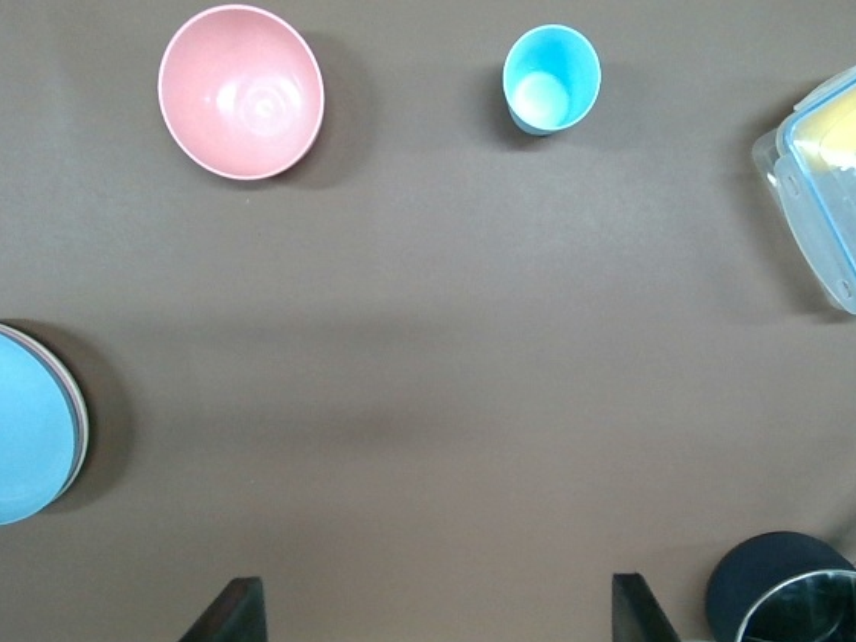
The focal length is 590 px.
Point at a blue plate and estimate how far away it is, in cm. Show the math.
Position in the image: (23, 429)
Edges: (38, 340), (38, 511)
Span in pixels = 511 - 340 = 171 px
Real span ≈ 16.4 cm
Depth = focal length * real span / span in pixels = 590 * 16.4 / 171 = 56.6 cm
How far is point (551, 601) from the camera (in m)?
0.64
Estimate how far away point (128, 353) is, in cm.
57.9
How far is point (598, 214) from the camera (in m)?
0.56
